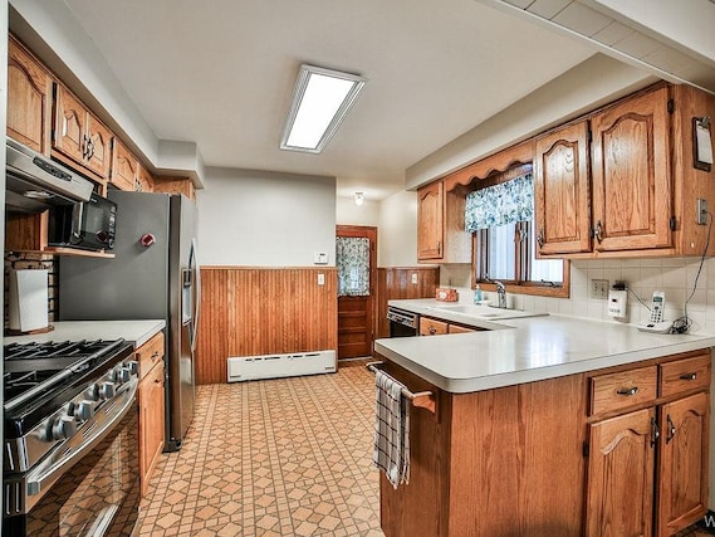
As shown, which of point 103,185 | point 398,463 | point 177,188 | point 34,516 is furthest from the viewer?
point 177,188

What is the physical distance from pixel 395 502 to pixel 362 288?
4003mm

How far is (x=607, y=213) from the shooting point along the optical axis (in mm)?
1922

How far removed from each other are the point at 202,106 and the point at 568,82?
2.38 meters

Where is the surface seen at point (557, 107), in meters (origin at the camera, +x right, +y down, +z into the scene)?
(1.20, -0.97, 2.14)

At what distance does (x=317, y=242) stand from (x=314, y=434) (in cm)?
234

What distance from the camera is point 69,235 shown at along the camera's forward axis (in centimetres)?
185

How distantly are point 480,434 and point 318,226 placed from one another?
3.62 metres

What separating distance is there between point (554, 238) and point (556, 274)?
509 millimetres

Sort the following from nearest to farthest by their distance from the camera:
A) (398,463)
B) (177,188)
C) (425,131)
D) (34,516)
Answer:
(34,516), (398,463), (425,131), (177,188)

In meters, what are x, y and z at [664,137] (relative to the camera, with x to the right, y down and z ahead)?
(1.45, -0.62, 1.65)

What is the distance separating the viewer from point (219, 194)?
13.8 feet

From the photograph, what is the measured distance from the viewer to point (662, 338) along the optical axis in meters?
1.65

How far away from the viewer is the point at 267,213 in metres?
4.36

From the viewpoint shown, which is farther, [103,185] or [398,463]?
[103,185]

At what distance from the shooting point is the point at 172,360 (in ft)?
8.20

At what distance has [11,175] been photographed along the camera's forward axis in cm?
119

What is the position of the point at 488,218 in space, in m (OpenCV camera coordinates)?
(1.16, -0.45, 3.18)

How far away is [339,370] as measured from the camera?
4639 millimetres

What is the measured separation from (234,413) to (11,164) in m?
2.62

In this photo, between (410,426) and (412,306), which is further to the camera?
(412,306)

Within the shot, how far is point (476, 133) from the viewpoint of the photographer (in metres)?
2.91
